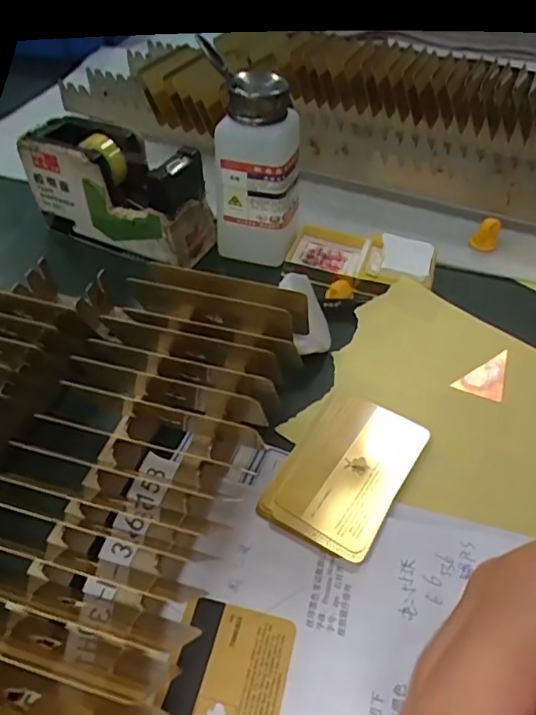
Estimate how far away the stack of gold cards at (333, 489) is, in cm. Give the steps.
Edge pixels: (382, 407), (309, 540)
Real span: about 8.2 cm
Apparent span = sqrt((382 - 309)^2 + (540 - 407)^2) = 152 px
Focal length: about 540 px
Distance = focal length * real span / apparent span = 540 * 8.2 / 152 = 29.1 cm
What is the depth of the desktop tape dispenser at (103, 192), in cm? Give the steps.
Edge pixels: (20, 160), (214, 217)
Real span: about 15.3 cm
Apparent span = sqrt((214 - 20)^2 + (217 - 160)^2) = 202 px
Distance = focal length * real span / apparent span = 540 * 15.3 / 202 = 40.9 cm
